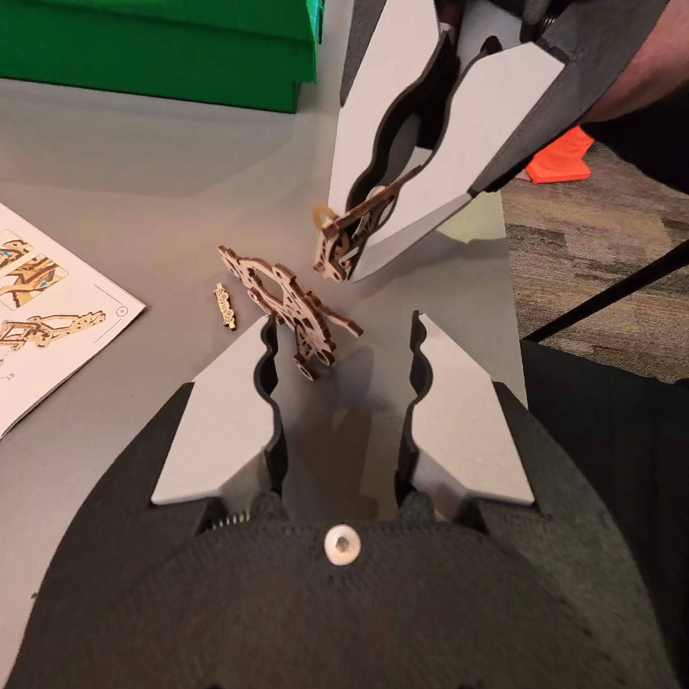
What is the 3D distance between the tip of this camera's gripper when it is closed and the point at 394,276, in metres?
0.065

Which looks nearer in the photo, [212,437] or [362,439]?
[212,437]

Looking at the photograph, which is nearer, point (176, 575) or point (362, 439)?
point (176, 575)

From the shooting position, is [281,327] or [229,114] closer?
[281,327]

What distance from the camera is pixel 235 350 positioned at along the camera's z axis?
10.4 centimetres

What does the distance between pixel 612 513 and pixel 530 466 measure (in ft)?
0.532

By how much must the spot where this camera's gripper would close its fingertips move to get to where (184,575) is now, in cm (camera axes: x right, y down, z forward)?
(-2.5, 5.2, -10.6)

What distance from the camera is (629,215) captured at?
4.245ft

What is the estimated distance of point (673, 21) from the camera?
4.13 inches

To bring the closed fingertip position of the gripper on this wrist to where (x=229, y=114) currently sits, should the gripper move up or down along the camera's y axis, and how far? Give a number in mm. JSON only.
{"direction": "up", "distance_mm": 178}

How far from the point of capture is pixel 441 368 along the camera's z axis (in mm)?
95

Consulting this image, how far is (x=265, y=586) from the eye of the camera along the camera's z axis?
4.5cm

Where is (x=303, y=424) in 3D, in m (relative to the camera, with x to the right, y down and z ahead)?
(-0.022, 0.043, 0.155)

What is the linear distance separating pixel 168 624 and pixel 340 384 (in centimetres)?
12.7

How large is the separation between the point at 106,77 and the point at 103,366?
0.240 metres

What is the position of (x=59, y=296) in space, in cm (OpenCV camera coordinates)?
(-16.4, -2.8, 16.6)

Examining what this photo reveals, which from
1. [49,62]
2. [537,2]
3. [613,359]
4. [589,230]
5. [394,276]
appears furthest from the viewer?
[589,230]

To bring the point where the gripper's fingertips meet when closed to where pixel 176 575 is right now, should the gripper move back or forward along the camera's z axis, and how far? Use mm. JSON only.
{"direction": "back", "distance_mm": 106}

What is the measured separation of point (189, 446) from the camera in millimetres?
70

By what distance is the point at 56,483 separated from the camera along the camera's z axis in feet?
0.438

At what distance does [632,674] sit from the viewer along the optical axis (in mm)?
40

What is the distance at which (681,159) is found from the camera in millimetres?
155

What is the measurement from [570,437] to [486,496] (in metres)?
0.187

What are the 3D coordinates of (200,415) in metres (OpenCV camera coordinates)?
(-0.039, 0.019, 0.079)

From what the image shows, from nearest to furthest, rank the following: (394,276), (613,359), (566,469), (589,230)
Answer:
(566,469) → (394,276) → (613,359) → (589,230)

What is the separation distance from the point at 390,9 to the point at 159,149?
7.80 inches
